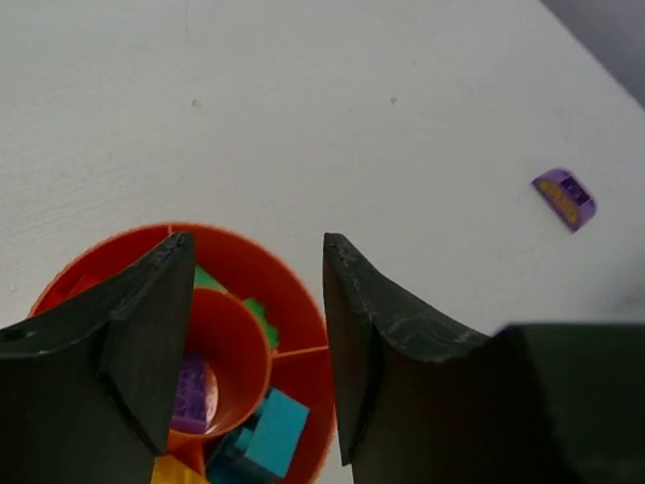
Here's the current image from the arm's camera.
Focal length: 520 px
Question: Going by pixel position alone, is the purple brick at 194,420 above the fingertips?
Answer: no

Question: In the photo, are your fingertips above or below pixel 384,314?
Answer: above

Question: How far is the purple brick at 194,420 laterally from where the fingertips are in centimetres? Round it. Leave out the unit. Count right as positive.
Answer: -3

